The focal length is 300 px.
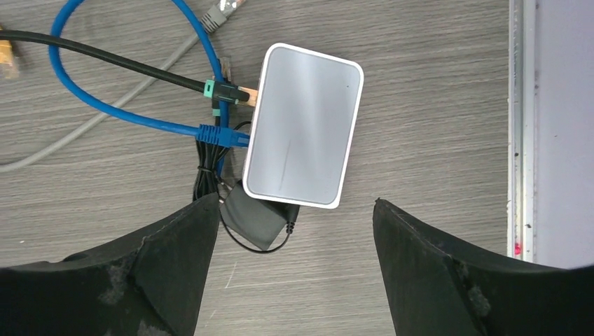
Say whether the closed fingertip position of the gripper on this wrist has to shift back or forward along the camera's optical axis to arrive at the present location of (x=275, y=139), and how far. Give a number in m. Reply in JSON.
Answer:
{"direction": "forward", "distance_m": 0.048}

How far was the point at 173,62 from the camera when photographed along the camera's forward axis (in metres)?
0.24

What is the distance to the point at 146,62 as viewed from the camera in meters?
0.24

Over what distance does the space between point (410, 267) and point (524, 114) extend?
0.21 m

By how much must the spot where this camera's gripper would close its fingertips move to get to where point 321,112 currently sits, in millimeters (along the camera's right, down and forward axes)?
(18, -53, 46)

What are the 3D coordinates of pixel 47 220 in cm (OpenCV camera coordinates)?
(-22.4, 4.6, 26.7)

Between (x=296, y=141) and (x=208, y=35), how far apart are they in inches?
4.54

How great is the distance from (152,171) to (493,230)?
0.959 feet

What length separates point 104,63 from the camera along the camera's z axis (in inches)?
9.51

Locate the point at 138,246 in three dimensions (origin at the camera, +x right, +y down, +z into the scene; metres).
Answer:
(-0.045, 0.021, 0.084)

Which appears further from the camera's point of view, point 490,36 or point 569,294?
point 490,36

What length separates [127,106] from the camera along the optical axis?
247 mm

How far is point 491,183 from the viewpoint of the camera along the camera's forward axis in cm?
24.6

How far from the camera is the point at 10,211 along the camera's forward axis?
0.27m

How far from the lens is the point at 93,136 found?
252 mm

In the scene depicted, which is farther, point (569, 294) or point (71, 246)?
point (71, 246)

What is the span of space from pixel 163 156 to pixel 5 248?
0.576 feet

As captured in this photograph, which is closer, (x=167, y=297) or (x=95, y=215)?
(x=167, y=297)

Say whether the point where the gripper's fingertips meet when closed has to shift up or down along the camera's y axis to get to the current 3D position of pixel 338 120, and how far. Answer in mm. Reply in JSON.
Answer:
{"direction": "up", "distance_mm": 48}

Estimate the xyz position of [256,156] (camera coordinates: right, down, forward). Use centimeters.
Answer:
(-2.8, -0.8, 20.0)

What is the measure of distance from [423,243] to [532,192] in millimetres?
223

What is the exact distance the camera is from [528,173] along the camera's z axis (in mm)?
245

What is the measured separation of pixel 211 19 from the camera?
231 millimetres

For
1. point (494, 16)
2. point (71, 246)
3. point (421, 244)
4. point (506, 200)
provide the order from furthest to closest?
point (71, 246), point (506, 200), point (494, 16), point (421, 244)

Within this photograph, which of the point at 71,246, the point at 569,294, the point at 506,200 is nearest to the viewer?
the point at 569,294

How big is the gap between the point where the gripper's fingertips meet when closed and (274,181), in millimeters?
56

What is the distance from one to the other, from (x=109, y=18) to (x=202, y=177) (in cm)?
14.7
